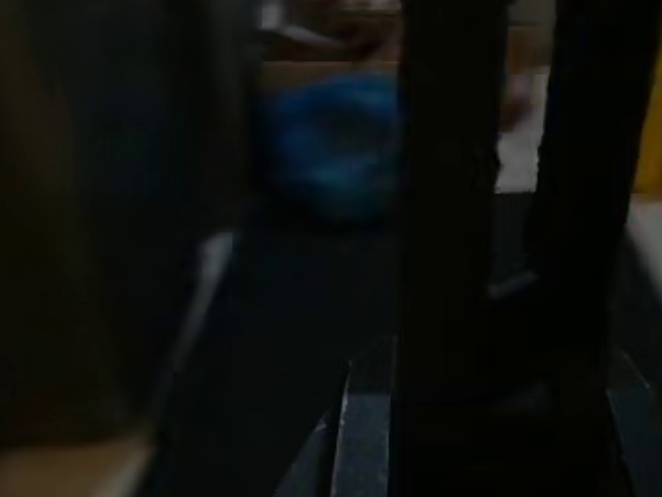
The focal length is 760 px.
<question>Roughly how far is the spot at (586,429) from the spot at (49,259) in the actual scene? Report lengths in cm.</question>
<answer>103.1 cm.</answer>
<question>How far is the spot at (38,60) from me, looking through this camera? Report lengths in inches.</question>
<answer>36.6 in.</answer>
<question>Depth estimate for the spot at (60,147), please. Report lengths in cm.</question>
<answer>96.8 cm.</answer>
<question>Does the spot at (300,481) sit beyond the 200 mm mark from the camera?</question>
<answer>No.</answer>
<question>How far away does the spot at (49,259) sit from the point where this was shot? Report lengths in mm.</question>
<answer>1030 mm.</answer>
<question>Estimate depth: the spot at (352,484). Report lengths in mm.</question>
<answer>73 mm.</answer>
